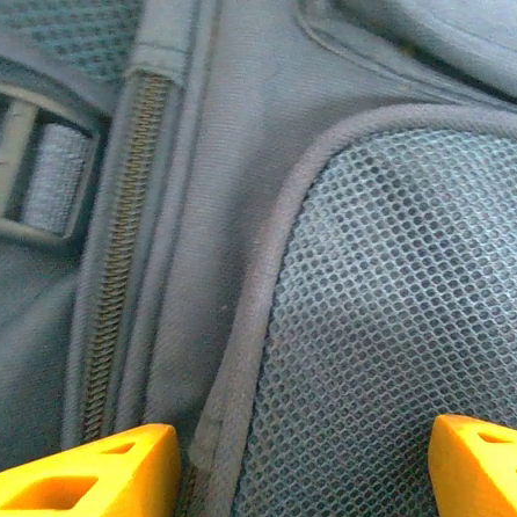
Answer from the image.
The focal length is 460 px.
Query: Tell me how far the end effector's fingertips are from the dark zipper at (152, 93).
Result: The dark zipper at (152, 93) is 8.1 centimetres away.
